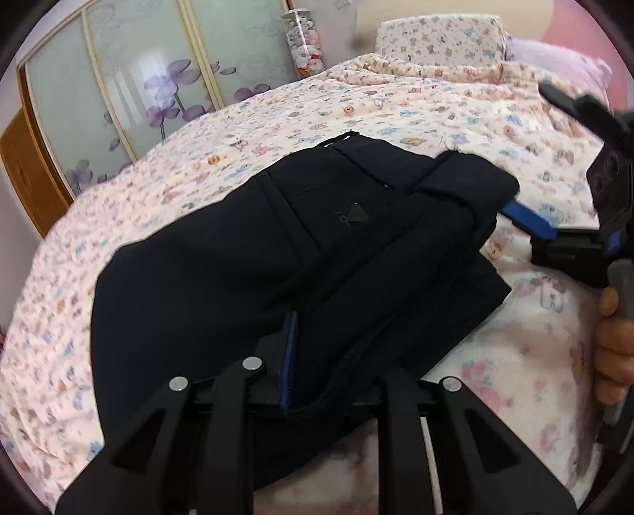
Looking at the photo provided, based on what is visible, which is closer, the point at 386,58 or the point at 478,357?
the point at 478,357

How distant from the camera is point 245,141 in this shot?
44.0cm

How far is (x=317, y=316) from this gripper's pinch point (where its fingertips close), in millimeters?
36

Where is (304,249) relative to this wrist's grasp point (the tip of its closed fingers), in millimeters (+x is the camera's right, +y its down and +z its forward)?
(-6, -41, 12)

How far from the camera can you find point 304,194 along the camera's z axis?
17.4 centimetres

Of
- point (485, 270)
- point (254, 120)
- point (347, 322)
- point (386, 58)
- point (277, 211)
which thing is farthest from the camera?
point (386, 58)

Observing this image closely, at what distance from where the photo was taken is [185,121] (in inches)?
61.57

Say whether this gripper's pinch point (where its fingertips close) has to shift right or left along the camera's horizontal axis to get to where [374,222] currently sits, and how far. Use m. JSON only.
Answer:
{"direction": "right", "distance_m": 0.028}

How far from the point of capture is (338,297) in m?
0.10

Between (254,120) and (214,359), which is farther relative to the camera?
(254,120)

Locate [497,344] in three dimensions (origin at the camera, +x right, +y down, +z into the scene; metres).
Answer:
(0.105, 0.049, 0.106)

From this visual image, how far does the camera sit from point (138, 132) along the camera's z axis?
139.2 centimetres

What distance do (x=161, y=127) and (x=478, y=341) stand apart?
223.4 cm

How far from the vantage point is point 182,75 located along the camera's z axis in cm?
131.2

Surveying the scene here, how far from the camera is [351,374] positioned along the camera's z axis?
0.07 m

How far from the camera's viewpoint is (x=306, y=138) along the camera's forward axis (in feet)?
1.28

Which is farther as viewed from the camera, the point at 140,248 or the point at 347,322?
the point at 140,248

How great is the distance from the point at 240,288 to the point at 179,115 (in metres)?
2.11

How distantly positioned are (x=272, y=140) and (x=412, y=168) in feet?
1.15

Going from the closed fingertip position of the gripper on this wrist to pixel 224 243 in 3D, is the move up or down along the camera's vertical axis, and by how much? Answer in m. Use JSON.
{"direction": "up", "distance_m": 0.045}

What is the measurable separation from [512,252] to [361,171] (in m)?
0.14

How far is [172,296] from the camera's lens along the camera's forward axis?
0.14 m

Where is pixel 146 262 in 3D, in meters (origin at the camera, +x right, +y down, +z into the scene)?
(-0.137, 0.002, 0.164)

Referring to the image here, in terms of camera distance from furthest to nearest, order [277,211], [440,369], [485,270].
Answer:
[277,211] > [485,270] > [440,369]

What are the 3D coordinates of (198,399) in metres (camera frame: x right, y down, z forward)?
(-0.037, 0.044, 0.062)

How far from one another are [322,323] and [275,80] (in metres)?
2.32

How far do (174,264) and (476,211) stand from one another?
190 mm
